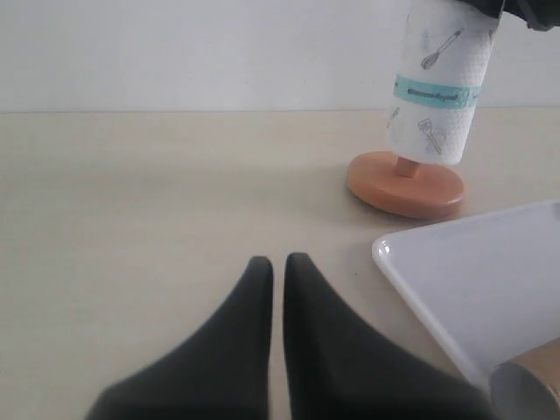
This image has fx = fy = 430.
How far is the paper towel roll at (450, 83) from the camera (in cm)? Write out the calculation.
True size ≈ 7.1 cm
Edge pixels: (399, 71), (479, 91)
Apparent size = √((479 − 399)² + (91 − 71)²) = 82 px
Depth = focal length × true size / apparent size = 430 × 7.1 / 82 = 37.2 cm
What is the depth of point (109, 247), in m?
0.397
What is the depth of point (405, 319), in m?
0.337
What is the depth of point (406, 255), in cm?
39.9
